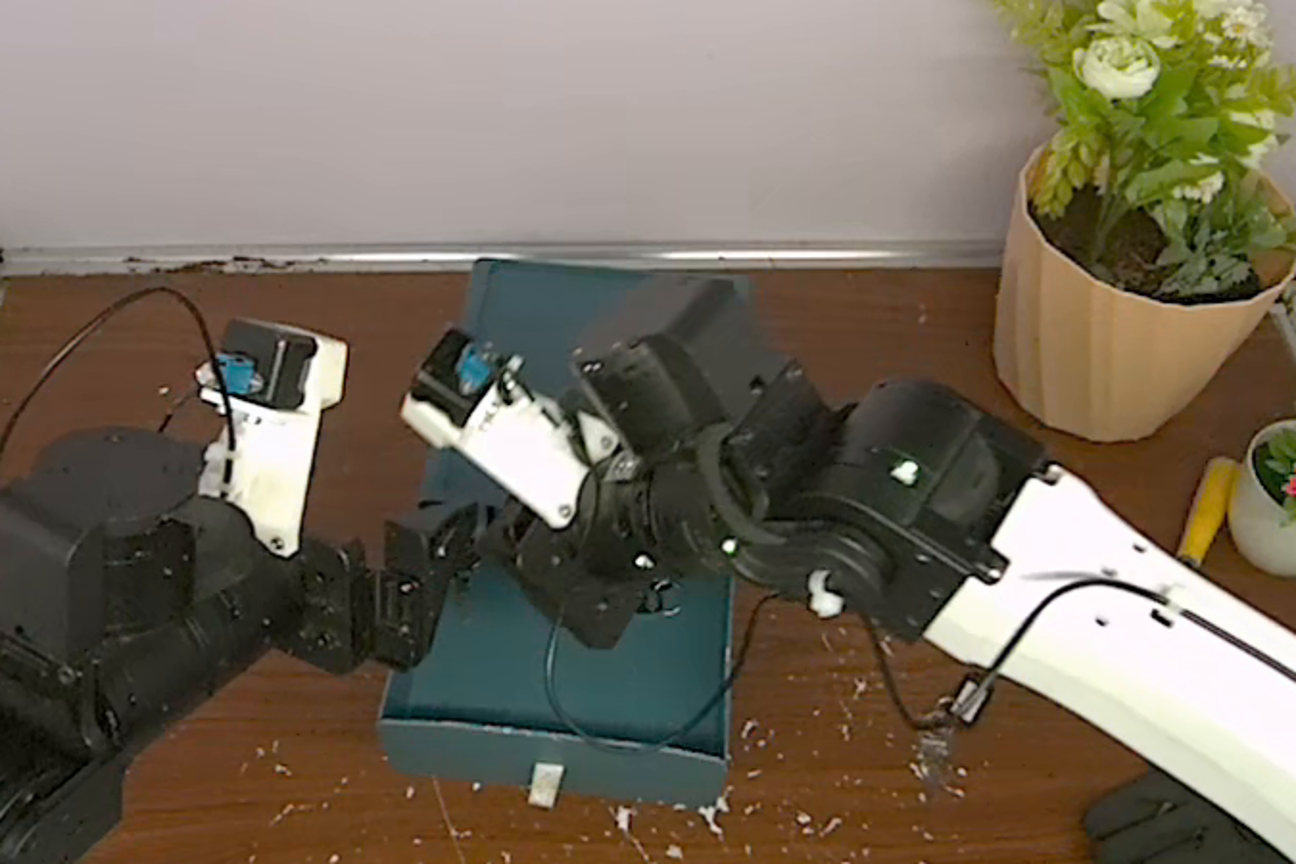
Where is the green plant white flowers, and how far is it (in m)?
(1170, 89), 0.914 m
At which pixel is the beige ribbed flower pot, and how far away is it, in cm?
(1087, 358), 101.6 cm
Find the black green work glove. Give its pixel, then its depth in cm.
(1152, 820), 89.4 cm
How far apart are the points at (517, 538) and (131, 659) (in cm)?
16.7
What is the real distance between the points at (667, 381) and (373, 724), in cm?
31.3
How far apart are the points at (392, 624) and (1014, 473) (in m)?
0.264
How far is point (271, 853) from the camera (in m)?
0.902
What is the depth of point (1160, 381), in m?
1.029
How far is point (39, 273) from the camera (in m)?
1.265
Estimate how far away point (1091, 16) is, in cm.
94.6
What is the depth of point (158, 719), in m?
0.520
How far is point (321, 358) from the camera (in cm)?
57.1
